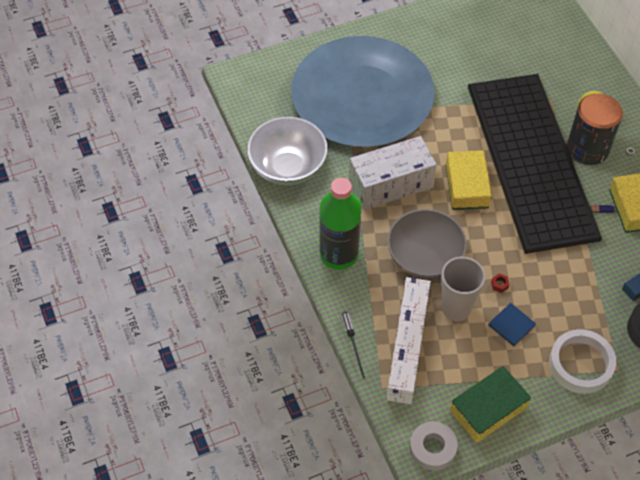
How far from the camera would you say the spot at column 486, row 179 is? Reply in plain English.
6.3 feet.
need distance the bottle at column 339, row 226 to the spot at column 207, row 296
Reply in plain English.
I'd say 3.1 feet.
Could you estimate how far the screwdriver at column 351, row 334 is from the camera? Reply in plain English.
5.9 feet, roughly.
